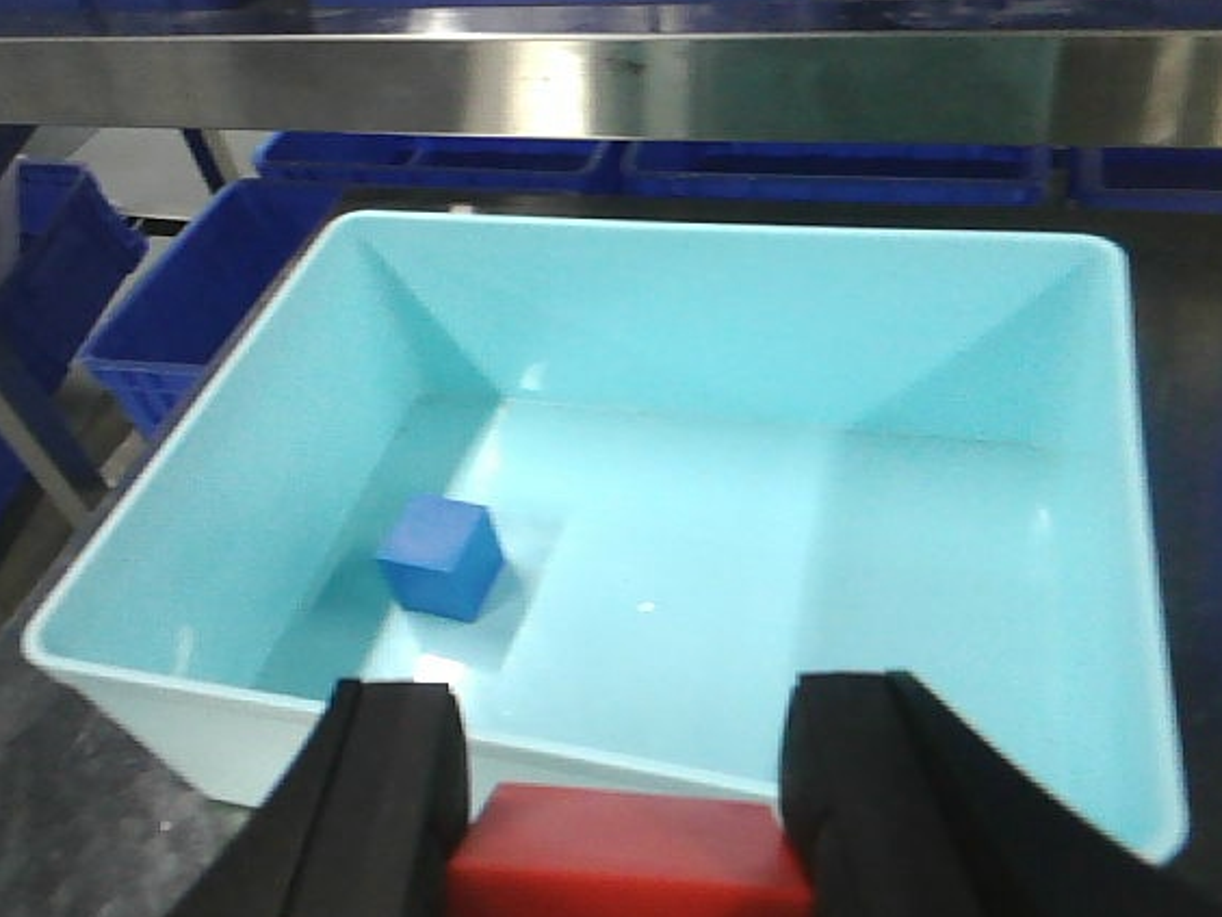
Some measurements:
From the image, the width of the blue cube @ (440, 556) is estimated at 5.2 cm.
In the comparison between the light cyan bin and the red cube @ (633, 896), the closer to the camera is the red cube.
